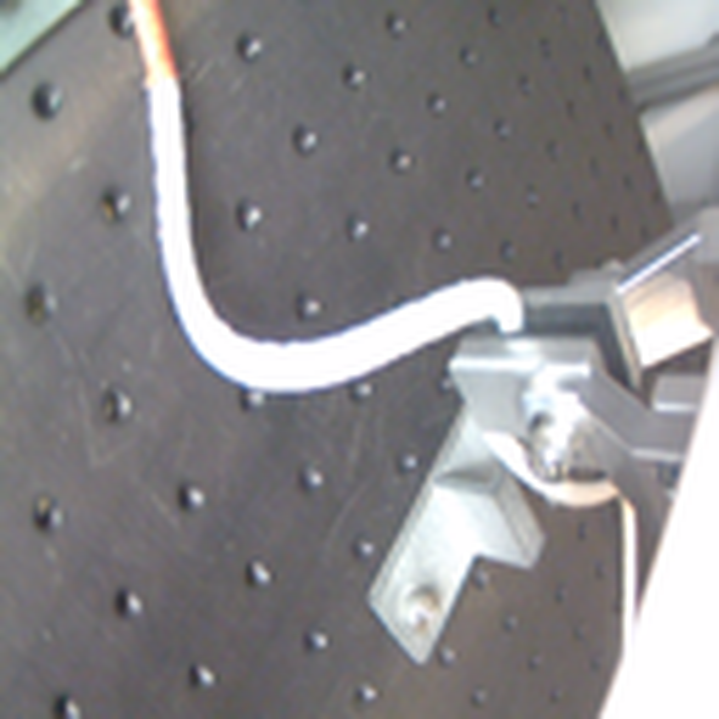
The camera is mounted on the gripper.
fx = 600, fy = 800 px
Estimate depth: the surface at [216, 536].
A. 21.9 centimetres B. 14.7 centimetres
B.
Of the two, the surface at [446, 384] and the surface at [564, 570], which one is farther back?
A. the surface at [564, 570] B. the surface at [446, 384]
A.
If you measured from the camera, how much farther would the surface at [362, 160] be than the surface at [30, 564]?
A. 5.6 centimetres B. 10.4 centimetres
A.
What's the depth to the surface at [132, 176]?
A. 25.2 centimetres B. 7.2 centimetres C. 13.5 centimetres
C.
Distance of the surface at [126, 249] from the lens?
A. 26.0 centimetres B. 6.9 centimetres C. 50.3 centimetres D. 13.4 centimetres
D.
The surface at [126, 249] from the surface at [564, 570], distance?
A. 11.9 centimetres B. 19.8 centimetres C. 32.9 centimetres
B.
